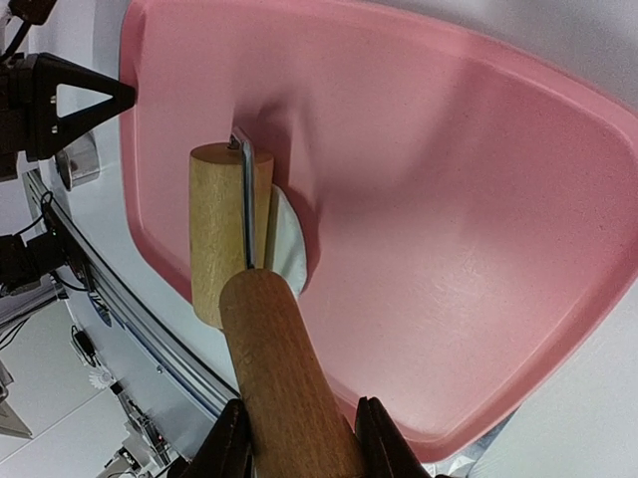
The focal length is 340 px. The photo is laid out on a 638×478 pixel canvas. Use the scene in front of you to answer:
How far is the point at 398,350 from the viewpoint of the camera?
0.17m

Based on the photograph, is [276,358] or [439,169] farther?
[439,169]

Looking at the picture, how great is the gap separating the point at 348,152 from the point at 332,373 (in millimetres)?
140

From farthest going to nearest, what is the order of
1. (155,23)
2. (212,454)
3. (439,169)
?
(155,23) → (439,169) → (212,454)

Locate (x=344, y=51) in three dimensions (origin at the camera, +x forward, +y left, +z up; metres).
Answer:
(0.121, -0.013, 0.074)

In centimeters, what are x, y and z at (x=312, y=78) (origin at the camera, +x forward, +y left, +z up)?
(13.4, 0.0, 6.8)

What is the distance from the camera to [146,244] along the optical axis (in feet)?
0.92

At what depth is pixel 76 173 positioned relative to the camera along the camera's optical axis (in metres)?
0.30

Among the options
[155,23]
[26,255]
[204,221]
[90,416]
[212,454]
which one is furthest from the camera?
[90,416]

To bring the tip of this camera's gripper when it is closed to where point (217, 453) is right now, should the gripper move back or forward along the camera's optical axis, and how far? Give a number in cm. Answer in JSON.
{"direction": "back", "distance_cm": 3.0}

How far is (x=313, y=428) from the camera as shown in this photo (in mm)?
74

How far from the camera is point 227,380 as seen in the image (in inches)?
12.67

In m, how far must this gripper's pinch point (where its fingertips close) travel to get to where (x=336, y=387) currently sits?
0.13

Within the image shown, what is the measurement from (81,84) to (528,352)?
0.30m

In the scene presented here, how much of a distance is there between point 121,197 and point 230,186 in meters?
0.22

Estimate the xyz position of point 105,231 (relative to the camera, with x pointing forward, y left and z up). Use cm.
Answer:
(36.1, 24.7, 1.0)

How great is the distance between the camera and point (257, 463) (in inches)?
2.85

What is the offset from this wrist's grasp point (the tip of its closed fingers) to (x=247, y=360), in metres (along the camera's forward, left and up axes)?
(0.003, 0.021, 0.015)

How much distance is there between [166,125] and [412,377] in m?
0.21

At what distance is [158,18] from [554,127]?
21.8cm

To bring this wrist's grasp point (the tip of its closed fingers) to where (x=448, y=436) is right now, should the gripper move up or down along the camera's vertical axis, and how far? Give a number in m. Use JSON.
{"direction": "down", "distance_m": 0.068}

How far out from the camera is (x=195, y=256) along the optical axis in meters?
0.16

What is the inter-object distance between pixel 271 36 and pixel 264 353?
0.427 ft

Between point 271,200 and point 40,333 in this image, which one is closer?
point 271,200

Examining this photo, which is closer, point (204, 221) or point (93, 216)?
point (204, 221)

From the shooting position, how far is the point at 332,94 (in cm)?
13.2

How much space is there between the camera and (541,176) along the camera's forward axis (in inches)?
3.91
